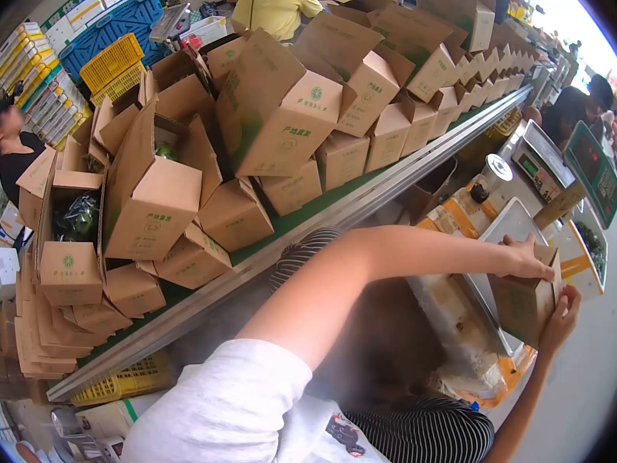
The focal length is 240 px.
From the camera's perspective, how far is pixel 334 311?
0.694 feet

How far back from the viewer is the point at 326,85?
0.793 ft

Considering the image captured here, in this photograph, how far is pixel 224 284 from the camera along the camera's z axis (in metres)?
0.43

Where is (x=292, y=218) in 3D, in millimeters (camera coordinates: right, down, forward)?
(-33, -27, 482)

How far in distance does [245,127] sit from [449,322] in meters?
0.56

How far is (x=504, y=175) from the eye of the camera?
423 mm

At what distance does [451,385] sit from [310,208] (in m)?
0.67

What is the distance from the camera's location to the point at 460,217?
0.53 metres

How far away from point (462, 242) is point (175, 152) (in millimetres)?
415

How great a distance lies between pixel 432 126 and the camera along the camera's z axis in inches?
17.97

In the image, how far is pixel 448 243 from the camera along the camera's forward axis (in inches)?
9.13

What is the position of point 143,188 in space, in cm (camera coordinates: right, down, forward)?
(-16.2, -4.3, 18.9)

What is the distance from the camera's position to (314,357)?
194 mm

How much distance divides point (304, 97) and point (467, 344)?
579mm

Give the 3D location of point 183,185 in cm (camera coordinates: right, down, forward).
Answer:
(-14.1, -5.3, 23.9)

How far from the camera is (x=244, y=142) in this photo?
0.903ft
